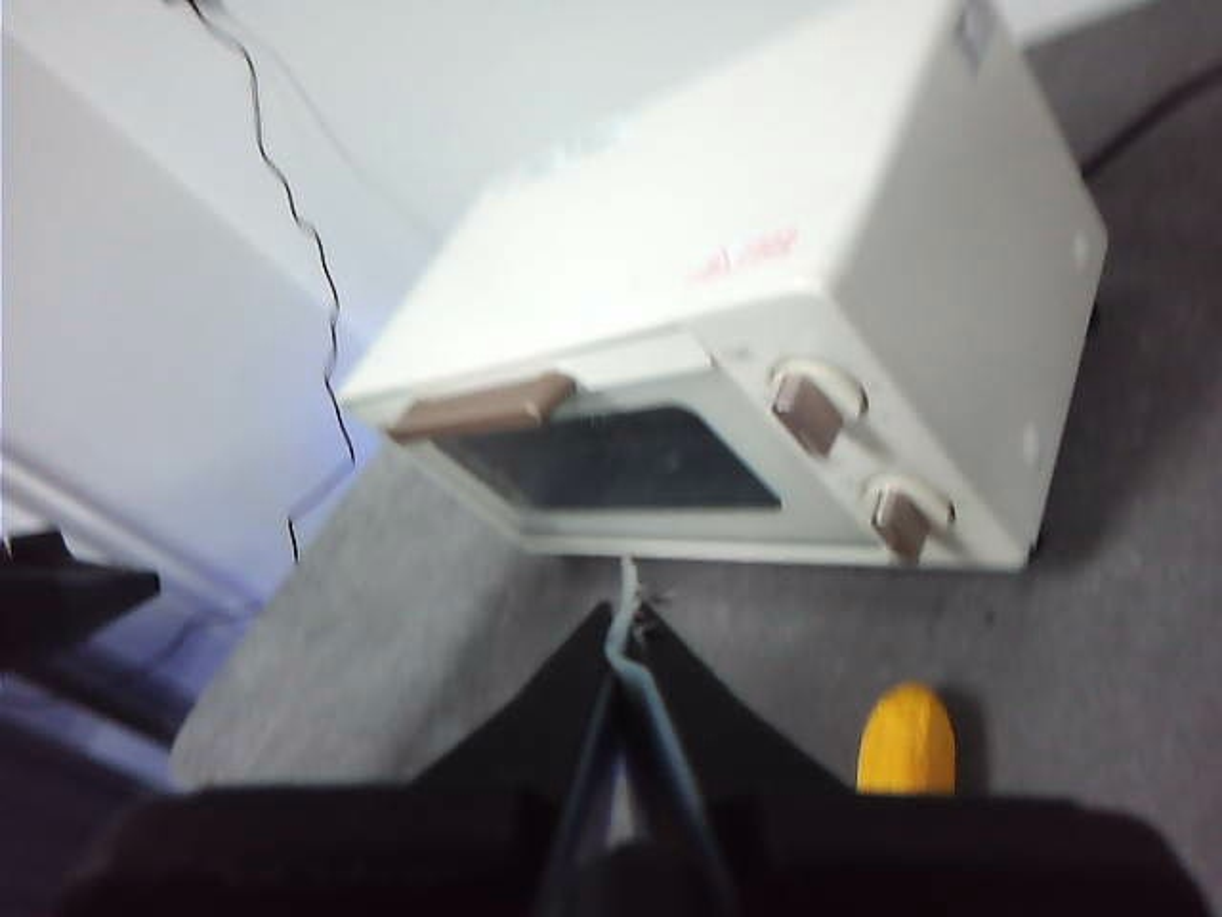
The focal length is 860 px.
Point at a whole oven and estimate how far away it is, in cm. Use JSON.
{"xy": [764, 365], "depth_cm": 31.8}
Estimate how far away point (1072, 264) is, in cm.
40.9
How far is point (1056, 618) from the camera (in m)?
0.372
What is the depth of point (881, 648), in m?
0.418
